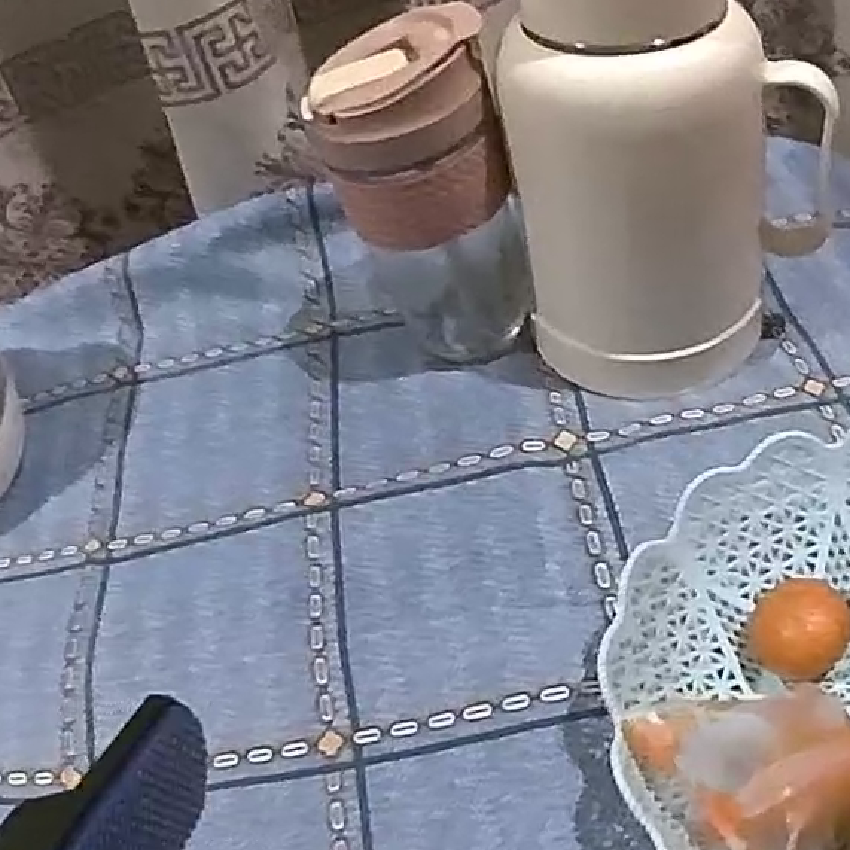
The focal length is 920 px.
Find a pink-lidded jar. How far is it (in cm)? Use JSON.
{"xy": [393, 113], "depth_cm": 36.5}
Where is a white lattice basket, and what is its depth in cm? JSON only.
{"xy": [807, 502], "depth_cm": 36.9}
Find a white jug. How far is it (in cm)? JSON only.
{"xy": [633, 79], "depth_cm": 34.2}
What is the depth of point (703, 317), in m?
0.436
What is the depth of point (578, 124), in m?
0.358
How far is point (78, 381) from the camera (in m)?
0.520
